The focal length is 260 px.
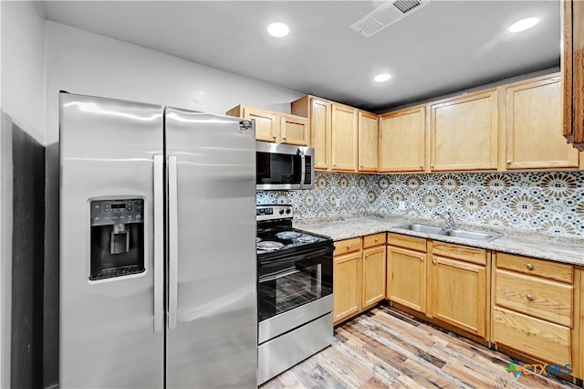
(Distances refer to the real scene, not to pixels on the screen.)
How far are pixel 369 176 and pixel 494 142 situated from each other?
1530mm

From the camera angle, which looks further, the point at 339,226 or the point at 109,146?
the point at 339,226

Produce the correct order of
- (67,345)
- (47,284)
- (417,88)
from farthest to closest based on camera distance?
(417,88)
(47,284)
(67,345)

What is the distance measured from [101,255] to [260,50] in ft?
5.80

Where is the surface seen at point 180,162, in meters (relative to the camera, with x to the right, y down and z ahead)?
(-0.61, -0.18, 1.45)

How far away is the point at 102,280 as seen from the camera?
1.28 metres

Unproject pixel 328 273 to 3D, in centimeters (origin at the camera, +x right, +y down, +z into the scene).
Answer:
(32, 68, 228)

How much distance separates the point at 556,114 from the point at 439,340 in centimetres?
212

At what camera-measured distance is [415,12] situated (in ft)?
5.29

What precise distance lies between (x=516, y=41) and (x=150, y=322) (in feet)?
9.94

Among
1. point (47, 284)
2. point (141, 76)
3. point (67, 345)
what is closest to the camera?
point (67, 345)

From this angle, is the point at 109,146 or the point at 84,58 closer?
the point at 109,146

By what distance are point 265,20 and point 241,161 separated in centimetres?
93

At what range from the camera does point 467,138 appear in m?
2.64

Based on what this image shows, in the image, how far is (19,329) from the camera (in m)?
1.23

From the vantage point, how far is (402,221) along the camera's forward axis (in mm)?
3410

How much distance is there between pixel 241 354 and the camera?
169 cm

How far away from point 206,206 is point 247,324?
82cm

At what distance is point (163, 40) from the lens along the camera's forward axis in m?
1.94

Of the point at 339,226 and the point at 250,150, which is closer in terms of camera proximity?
the point at 250,150

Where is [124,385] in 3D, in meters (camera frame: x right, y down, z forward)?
(-0.85, 0.97, 1.35)

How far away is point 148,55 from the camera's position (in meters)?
2.06

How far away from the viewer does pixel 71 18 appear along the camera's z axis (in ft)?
5.53
